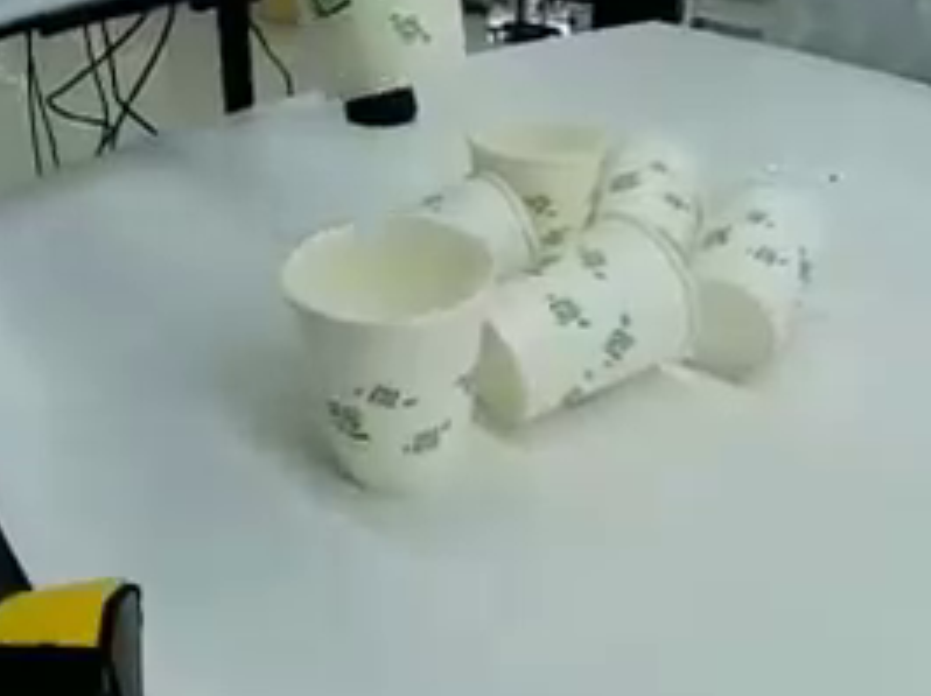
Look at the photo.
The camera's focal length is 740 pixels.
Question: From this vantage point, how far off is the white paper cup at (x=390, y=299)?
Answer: 27.2 cm

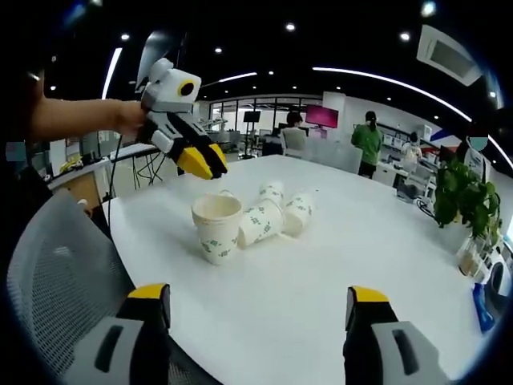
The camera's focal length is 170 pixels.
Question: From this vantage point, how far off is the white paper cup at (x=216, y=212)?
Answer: 27.0 cm

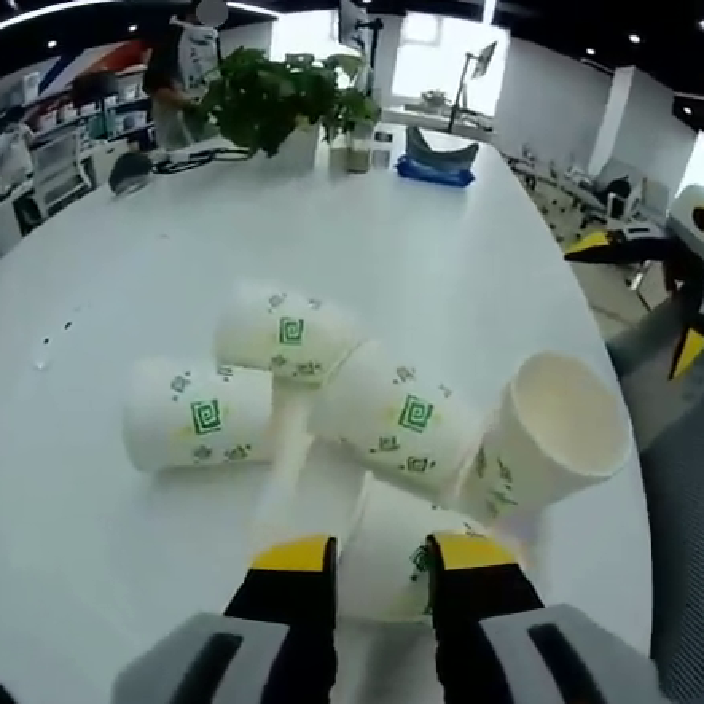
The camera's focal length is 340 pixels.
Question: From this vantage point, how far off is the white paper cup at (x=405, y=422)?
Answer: 17.1 cm

